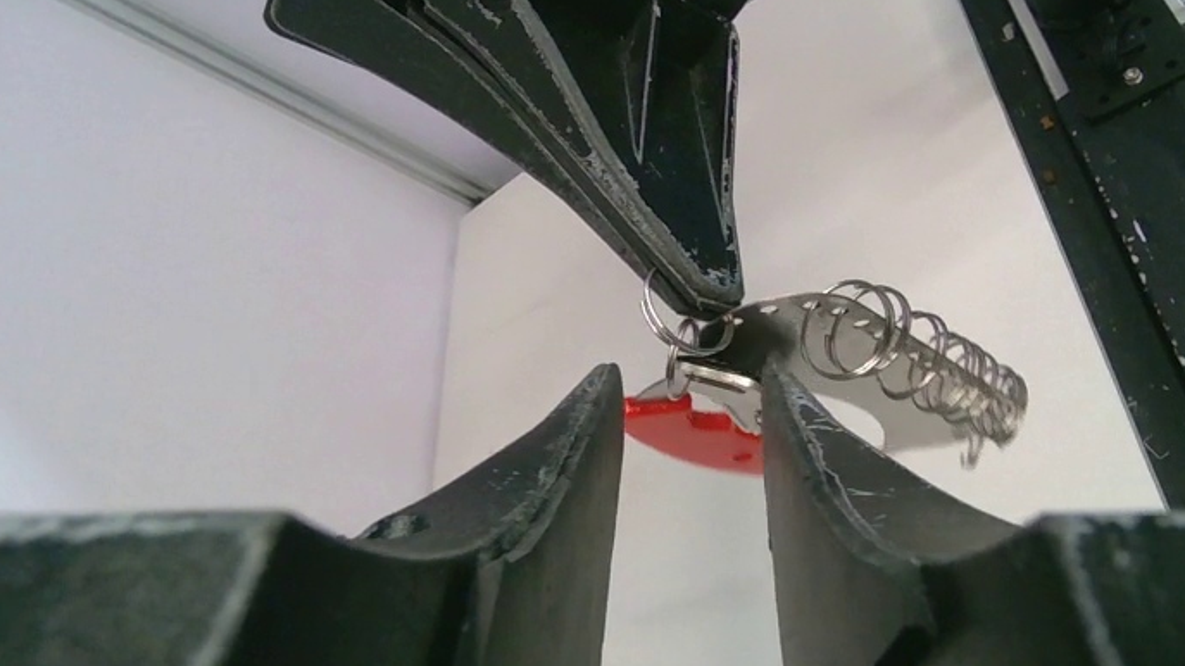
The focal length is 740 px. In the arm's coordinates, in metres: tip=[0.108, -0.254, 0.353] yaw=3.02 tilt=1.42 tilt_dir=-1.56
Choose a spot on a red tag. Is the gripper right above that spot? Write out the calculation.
Red tag: pixel (697, 435)
Going straight down, the gripper lands at: (1130, 563)
Gap right in the image ≈ -0.037 m
Gap up in the image ≈ 0.007 m
Image right, in the arm's axes = (cos(yaw), sin(yaw)) = (cos(3.02), sin(3.02)) = (-0.993, 0.121)
Image up, in the arm's axes = (-sin(yaw), cos(yaw)) = (-0.121, -0.993)
Move = gap right × image right + gap up × image up = -0.037 × (-0.993, 0.121) + 0.007 × (-0.121, -0.993) = (0.036, -0.011) m
New position = tip + move = (0.108, -0.254) + (0.036, -0.011) = (0.144, -0.265) m
Length of the move = √(0.036² + (-0.011)²) = 0.038 m
Lined up (within 0.02 m)? 0.038 ≥ 0.02, so no
